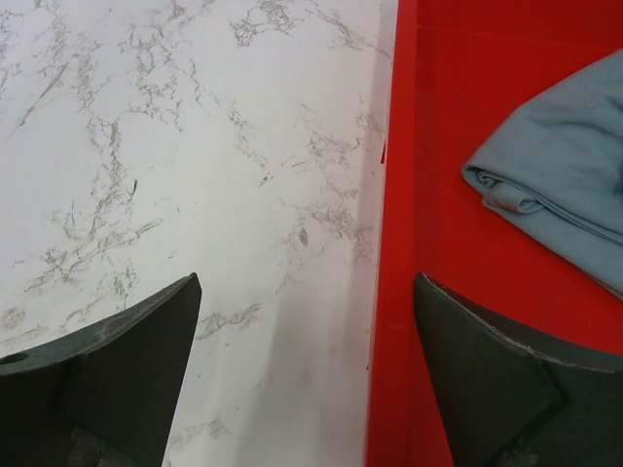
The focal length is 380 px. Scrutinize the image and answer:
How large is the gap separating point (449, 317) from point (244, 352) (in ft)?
0.423

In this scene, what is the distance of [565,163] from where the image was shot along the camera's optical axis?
0.252 meters

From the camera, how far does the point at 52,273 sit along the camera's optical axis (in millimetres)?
230

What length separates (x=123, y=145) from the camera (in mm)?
290

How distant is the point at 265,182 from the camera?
0.273 metres

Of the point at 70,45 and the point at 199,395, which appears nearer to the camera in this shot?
the point at 199,395

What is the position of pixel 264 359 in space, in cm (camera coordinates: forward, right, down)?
(20.6, -2.4, 6.8)

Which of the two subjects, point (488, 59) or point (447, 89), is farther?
point (488, 59)

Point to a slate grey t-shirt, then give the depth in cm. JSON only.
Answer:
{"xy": [565, 165], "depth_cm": 25.1}

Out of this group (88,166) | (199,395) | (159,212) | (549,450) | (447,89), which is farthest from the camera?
(447,89)

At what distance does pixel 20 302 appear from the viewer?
22.0cm

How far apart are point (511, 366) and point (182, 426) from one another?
16.6cm

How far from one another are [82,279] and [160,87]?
0.185 metres

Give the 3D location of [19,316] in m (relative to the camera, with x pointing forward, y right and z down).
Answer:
(0.215, -0.165, 0.047)

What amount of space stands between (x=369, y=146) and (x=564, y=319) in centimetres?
17.3

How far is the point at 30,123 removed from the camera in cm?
30.1

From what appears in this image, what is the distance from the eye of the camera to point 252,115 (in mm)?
311

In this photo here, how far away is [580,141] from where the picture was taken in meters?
0.258
